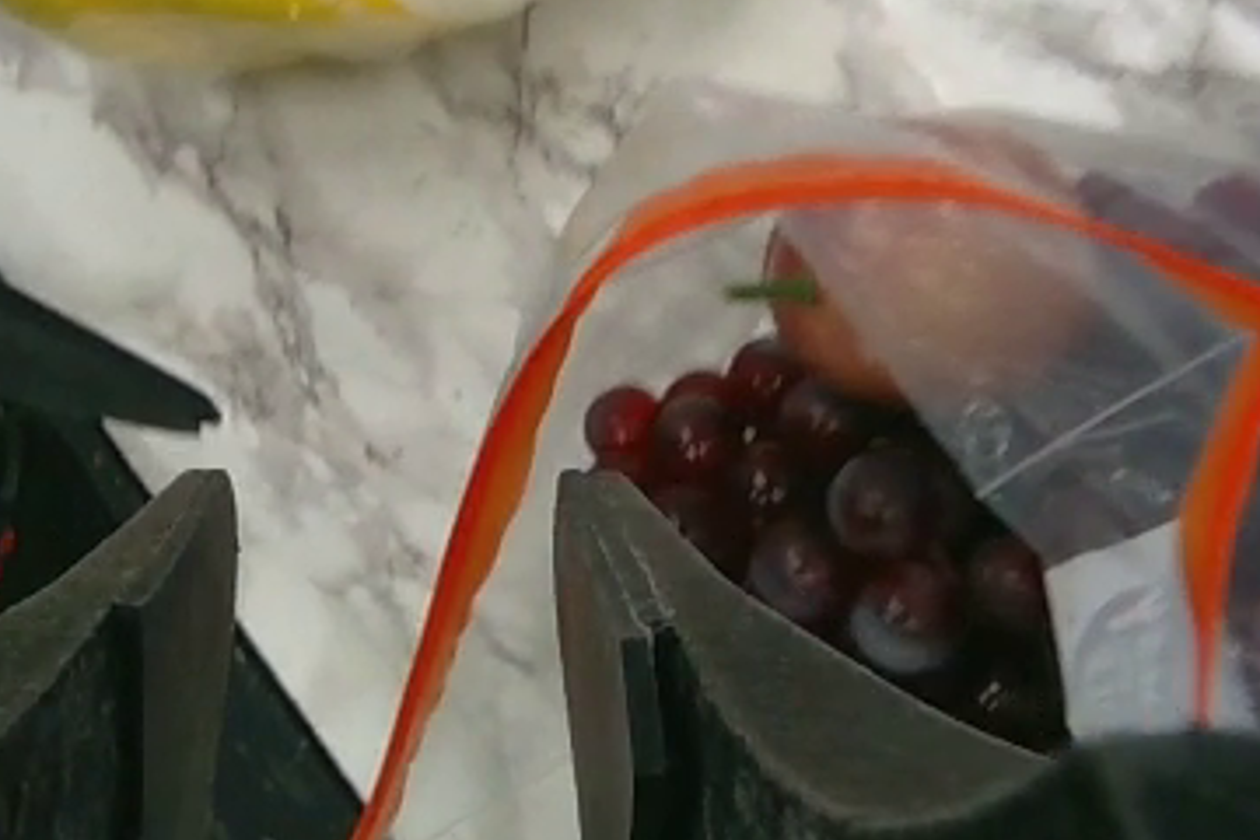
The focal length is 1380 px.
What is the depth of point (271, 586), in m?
0.448
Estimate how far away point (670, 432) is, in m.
0.295
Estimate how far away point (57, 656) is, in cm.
9.1
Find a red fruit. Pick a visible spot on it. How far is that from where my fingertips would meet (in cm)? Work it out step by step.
Where the fingertips would meet: at (394, 490), depth ≈ 14.9 cm
Red fruit: at (698, 435), depth ≈ 29.2 cm
Ahead = object depth - fingertip depth = 29.2 - 14.9 = 14.3 cm
Right of the fingertips ≈ 5.8 cm
Down from the fingertips ≈ 0.6 cm
Distance = sqrt(ahead^2 + right^2 + down^2) = sqrt(14.3^2 + 5.8^2 + 0.6^2) = 15.4 cm
